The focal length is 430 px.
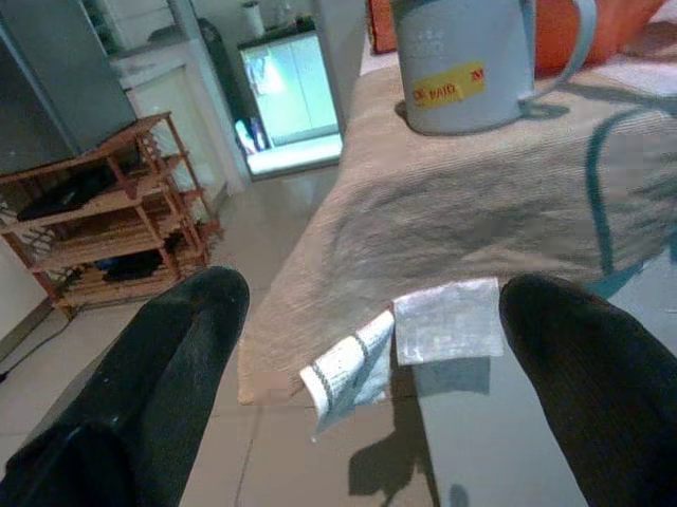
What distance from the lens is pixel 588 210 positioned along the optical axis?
0.24 m

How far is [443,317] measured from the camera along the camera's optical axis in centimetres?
29.4

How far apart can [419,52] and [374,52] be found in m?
0.42

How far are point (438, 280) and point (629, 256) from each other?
0.384 ft

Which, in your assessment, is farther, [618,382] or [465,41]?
[465,41]

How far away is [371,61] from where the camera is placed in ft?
1.95

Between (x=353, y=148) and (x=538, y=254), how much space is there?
5.38 inches

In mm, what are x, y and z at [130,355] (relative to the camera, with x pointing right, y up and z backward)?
(-32, -16, -64)

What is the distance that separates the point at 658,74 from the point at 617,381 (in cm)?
29.3

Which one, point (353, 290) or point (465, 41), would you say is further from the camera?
point (353, 290)

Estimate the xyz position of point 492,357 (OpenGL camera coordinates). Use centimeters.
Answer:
(12.0, -8.6, -34.6)

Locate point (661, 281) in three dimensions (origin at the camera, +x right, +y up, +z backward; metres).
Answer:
(0.218, -0.021, -0.292)

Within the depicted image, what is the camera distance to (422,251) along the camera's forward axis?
0.28m

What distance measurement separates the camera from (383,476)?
0.92m

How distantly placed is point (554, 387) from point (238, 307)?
67 millimetres

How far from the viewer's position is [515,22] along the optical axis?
22.9 cm

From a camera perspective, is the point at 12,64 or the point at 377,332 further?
the point at 12,64

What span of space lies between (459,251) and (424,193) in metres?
0.05

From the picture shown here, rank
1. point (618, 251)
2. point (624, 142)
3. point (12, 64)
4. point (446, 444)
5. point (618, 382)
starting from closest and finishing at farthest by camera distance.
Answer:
point (618, 382) → point (624, 142) → point (618, 251) → point (446, 444) → point (12, 64)

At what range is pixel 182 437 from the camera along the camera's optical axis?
70 millimetres

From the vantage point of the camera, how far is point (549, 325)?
8.3 cm

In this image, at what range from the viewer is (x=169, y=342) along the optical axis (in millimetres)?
67

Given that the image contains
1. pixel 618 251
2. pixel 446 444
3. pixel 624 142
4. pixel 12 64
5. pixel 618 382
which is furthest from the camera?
pixel 12 64
